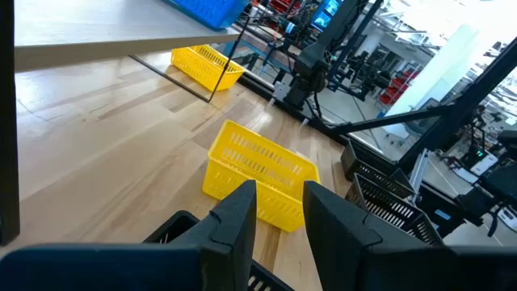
Q: Based on the image, should the gripper go right or left to steer clear of the yellow basket @ (246,158)?
[A] right [B] left
A: A
Q: Select right or left: which side of the gripper is the blue basket @ (216,20) on in the image?
[A] left [B] right
A: A
Q: Starting at the blue basket @ (216,20) in the picture, would you move down or up to reach the yellow basket @ (246,158)?
[A] up [B] down
A: B
Q: Is a 140 millimeters forward movement of the gripper going to overshoot the blue basket @ (216,20) with the fingertips?
[A] No [B] Yes
A: A
Q: Can you tell me whether moving the gripper 100 millimeters forward would bring its fingertips beyond the yellow basket @ (246,158)?
[A] No [B] Yes
A: A
